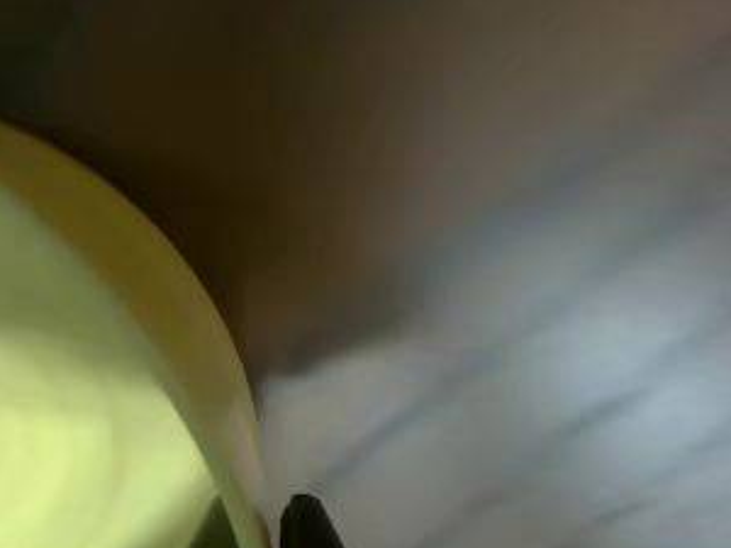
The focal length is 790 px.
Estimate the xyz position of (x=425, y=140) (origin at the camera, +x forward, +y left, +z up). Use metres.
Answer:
(0.101, -0.007, 0.017)

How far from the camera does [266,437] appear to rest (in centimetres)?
11.7

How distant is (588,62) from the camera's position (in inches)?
3.89

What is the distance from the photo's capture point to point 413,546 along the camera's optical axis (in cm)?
12.6

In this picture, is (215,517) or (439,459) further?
(439,459)

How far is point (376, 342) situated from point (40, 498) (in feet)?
0.192

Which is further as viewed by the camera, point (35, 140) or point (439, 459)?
point (439, 459)

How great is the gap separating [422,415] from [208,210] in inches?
1.69

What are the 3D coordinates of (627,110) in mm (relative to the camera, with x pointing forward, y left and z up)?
(101, -31, 20)

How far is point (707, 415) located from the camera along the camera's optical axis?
0.388 ft

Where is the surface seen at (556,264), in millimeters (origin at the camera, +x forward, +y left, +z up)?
(109, -25, 1)

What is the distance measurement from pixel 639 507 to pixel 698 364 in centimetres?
2.5

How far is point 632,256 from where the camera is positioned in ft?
0.356

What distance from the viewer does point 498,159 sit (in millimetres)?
103

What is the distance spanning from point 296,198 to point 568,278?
0.038 metres

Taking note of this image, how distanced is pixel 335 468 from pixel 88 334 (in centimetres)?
4.2

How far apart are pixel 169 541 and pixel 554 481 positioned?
5.9 cm

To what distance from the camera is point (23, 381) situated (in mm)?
110

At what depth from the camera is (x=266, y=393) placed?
11.4 cm

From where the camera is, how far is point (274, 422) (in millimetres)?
116

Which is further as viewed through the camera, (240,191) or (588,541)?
(588,541)
